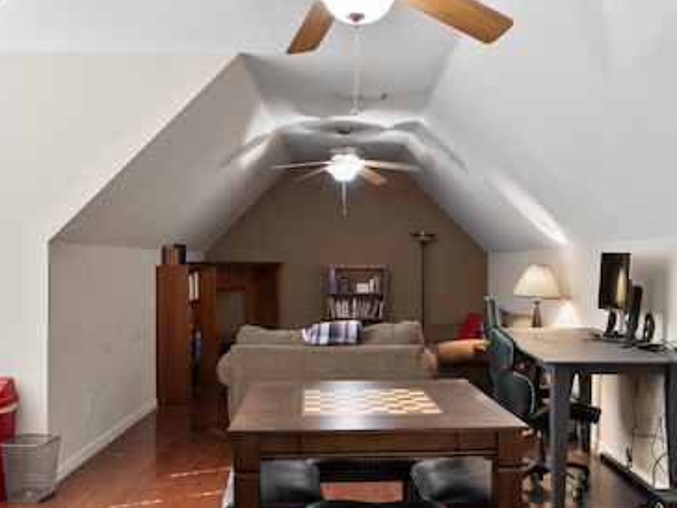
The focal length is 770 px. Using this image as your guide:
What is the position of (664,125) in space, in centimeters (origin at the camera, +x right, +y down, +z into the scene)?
(148, -58, 350)

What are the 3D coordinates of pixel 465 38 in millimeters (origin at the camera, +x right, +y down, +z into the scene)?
(721, -1218, 4383)

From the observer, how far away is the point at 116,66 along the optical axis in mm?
4689

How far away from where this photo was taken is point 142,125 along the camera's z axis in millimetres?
4740

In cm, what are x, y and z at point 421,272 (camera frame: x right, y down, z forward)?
(110, 25, 1020)

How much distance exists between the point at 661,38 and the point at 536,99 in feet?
4.92

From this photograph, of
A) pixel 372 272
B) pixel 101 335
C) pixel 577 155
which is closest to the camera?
pixel 577 155

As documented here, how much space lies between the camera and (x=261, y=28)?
4.26 meters

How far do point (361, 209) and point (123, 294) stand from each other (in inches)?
174

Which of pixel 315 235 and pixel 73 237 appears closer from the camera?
pixel 73 237

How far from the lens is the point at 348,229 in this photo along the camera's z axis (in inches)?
400

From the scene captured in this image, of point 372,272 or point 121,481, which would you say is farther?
point 372,272

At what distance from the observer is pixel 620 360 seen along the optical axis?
3997 millimetres

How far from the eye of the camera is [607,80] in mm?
3622

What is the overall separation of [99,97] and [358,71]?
167 cm

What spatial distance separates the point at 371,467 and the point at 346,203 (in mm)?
7356

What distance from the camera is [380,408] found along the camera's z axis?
2.72 m

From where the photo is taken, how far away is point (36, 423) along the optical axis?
15.6ft

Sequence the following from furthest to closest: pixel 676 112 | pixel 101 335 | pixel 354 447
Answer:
pixel 101 335 > pixel 676 112 > pixel 354 447

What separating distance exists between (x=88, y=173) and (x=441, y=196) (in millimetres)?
5459

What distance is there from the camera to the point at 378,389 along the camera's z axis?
3175 mm

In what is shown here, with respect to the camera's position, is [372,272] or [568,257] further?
[372,272]

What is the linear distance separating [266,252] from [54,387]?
5.37 meters
